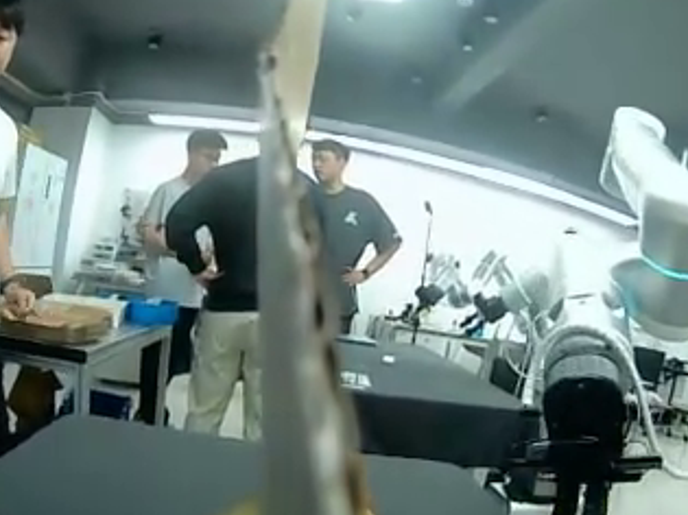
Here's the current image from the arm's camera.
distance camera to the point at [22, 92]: 3.4 metres
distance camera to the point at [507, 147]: 4.7 metres
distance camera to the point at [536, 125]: 4.8 metres
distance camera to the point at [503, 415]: 1.2 metres
